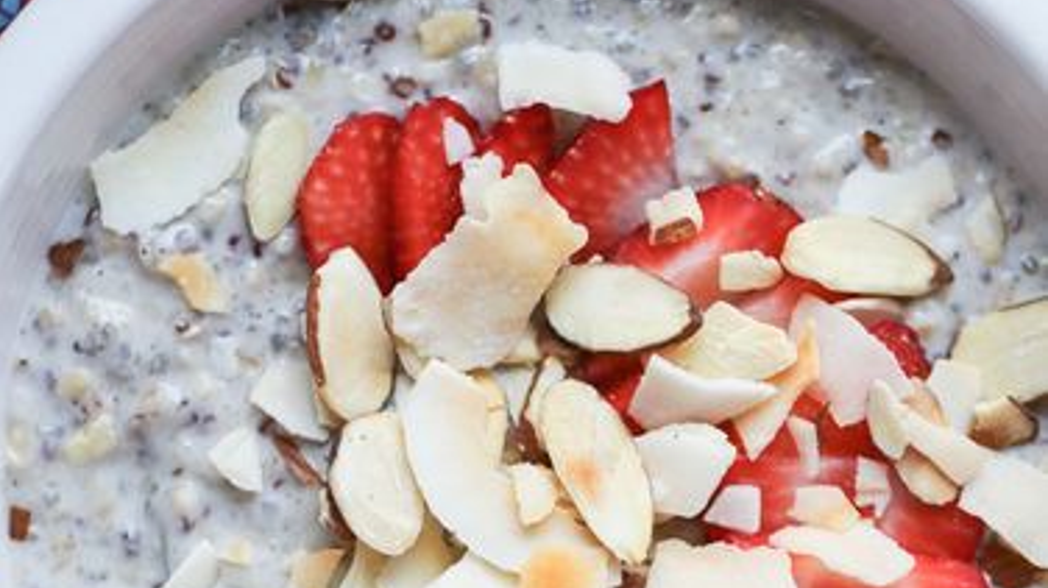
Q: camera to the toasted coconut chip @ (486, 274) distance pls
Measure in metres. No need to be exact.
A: 0.52 m from the camera.
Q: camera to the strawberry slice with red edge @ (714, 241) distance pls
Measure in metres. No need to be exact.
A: 0.52 m from the camera.
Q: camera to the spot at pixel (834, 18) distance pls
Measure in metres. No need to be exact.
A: 0.54 m from the camera.
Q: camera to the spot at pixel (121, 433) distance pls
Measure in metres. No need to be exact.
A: 0.53 m from the camera.
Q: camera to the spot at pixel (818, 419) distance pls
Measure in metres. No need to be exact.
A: 0.53 m from the camera.
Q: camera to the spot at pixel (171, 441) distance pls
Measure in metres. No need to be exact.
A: 0.53 m from the camera.
